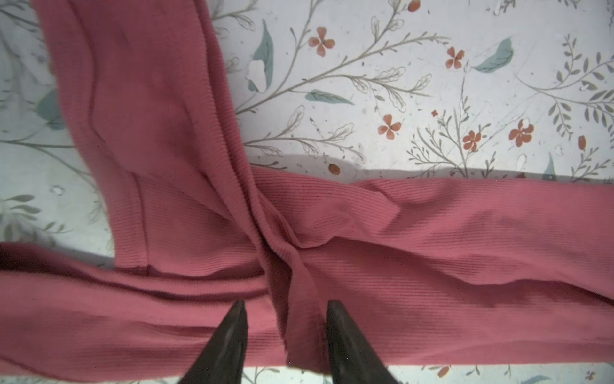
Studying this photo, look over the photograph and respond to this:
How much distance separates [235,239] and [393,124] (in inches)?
4.66

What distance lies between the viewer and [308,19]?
12.1cm

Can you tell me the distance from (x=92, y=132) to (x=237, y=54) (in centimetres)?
8.7

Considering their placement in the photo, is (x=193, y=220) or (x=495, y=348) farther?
(x=495, y=348)

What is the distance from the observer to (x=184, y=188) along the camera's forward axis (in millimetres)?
118

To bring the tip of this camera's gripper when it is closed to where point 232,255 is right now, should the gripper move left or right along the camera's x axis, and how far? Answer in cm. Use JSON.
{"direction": "left", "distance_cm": 3.3}

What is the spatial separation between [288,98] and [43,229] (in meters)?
0.161

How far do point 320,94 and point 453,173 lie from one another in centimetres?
10.3

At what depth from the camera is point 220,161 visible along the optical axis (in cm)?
11.2

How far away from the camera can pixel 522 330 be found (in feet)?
0.450

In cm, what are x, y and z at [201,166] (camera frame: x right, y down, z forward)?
(-4.7, -1.2, 11.7)

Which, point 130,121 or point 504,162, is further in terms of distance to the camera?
point 504,162

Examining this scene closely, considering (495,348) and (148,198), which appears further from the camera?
(495,348)

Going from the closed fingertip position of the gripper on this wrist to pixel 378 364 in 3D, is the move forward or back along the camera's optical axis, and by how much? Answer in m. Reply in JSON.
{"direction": "back", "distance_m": 0.034}

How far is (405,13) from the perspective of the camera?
0.410 ft

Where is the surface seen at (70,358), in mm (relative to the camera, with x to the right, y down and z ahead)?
(-129, 93, 126)

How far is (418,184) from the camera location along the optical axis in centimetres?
13.2

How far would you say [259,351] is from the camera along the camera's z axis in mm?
136

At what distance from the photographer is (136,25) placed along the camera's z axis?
0.355 feet

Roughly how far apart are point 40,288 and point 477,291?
257mm

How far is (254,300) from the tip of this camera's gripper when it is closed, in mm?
44

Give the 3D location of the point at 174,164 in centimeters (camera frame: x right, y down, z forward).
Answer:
(-6.1, -1.3, 11.6)

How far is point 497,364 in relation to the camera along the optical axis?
15.7 centimetres

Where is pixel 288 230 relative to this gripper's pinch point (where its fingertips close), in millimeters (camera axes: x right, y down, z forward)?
(1, -29, 29)

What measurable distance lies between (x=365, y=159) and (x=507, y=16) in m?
0.117
